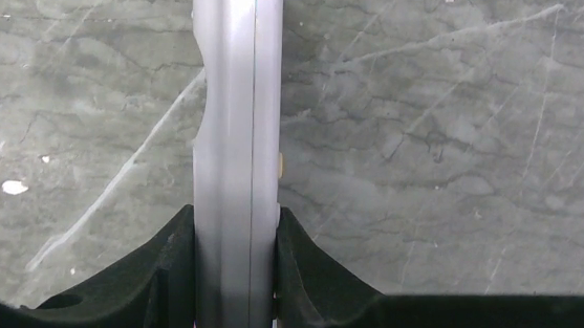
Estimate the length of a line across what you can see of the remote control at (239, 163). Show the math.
Physical size ≈ 2.2 cm
Edge pixels: (193, 162), (279, 164)
Size in pixels = √((279 − 193)² + (164 − 162)²) = 86 px
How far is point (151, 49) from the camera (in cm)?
15.6
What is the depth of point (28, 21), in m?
0.148
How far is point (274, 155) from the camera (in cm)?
10.8
